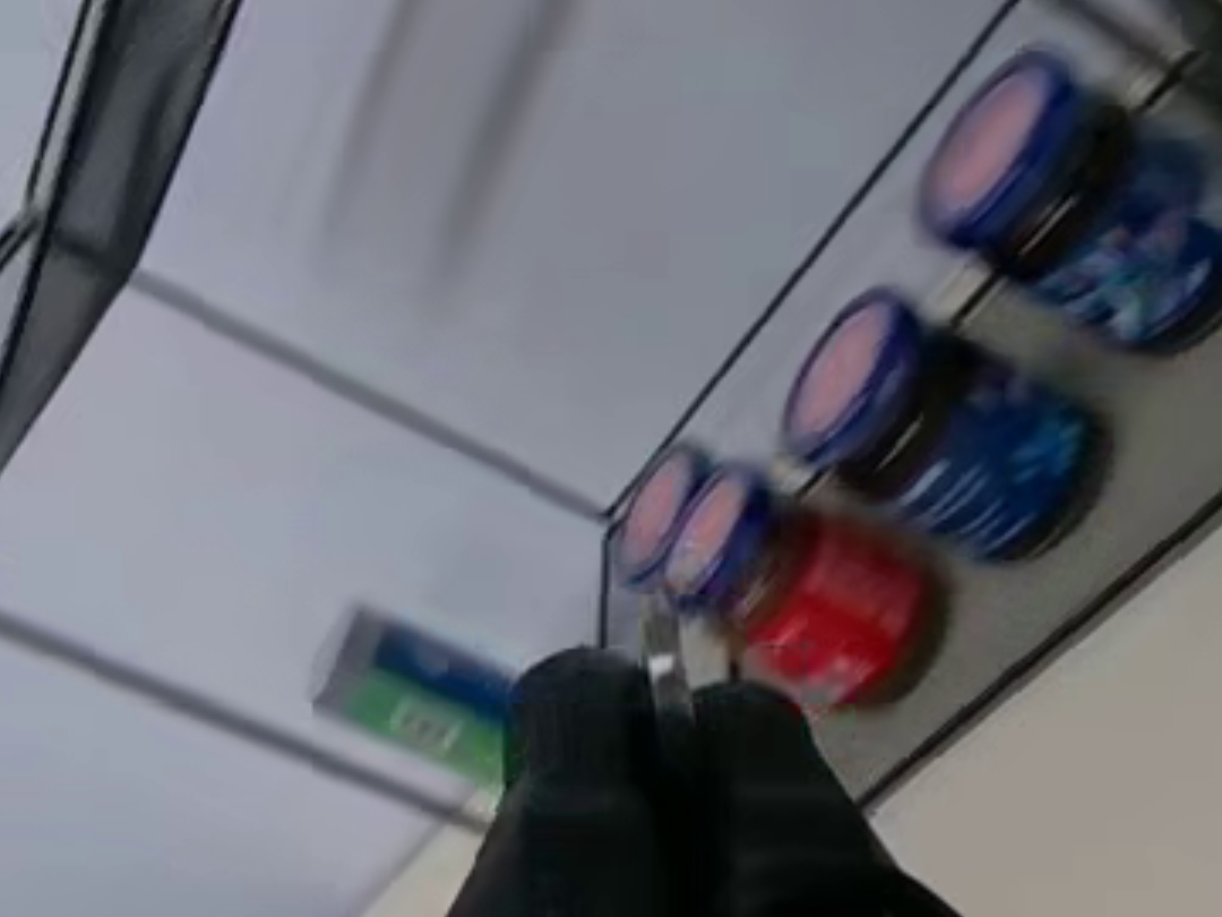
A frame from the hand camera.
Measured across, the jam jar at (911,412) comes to 2.1 inches.
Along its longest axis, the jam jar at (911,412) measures 3.6 inches.
